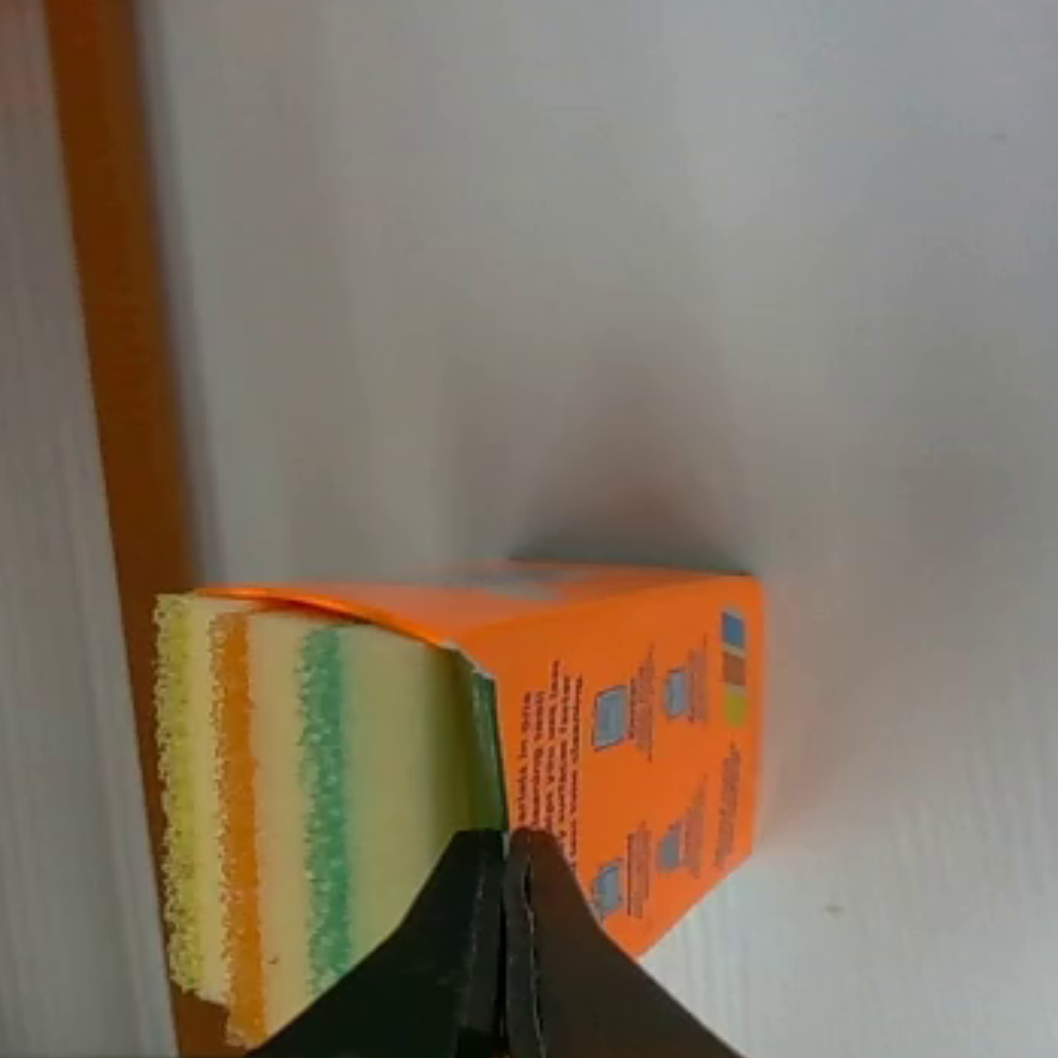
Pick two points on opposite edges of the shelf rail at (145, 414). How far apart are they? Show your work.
True size ≈ 2.2 cm
Endpoints: (98, 420), (179, 410)
Size in the image = √((179 − 98)² + (420 − 410)²) = 82 px
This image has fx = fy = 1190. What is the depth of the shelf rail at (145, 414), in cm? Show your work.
Depth = focal length × true size ÷ size in the image = 1190 × 2.2 ÷ 82 = 31.9 cm
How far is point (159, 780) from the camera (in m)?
0.34
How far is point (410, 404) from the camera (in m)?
0.30
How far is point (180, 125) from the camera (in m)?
0.32
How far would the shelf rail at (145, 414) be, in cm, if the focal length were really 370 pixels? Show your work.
Depth = focal length × true size ÷ size in the image = 370 × 2.2 ÷ 82 = 9.9 cm
